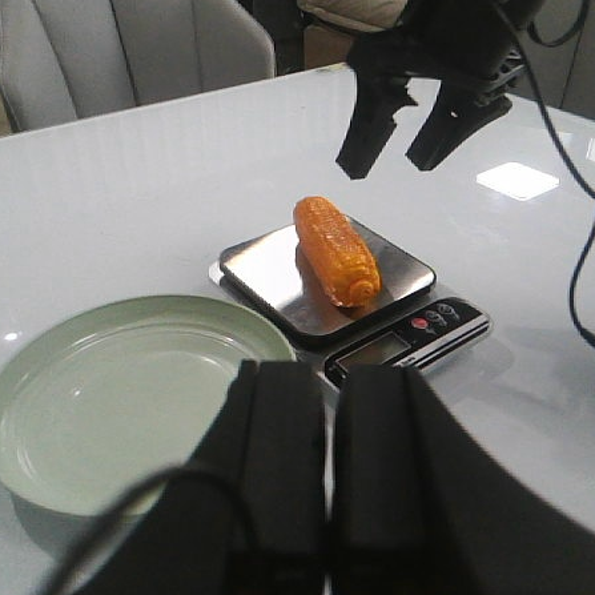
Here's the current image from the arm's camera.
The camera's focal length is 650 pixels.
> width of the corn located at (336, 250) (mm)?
45
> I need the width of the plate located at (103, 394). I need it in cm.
19.1
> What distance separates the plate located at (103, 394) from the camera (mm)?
441
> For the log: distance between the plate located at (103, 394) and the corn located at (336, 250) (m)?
0.188
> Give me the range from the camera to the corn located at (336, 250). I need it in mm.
476
